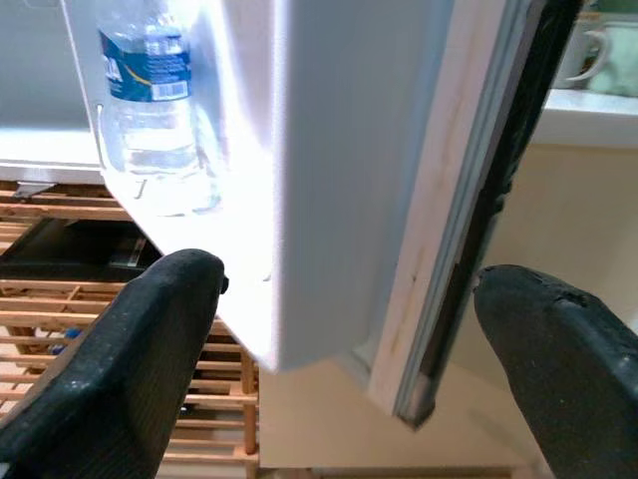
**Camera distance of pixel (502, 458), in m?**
~0.833 m

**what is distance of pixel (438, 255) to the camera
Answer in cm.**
~17.3 cm

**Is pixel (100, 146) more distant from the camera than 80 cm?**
no

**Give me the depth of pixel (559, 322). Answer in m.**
~0.070 m

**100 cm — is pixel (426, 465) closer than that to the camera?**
yes

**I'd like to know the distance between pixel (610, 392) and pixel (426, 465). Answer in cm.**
~92.3 cm

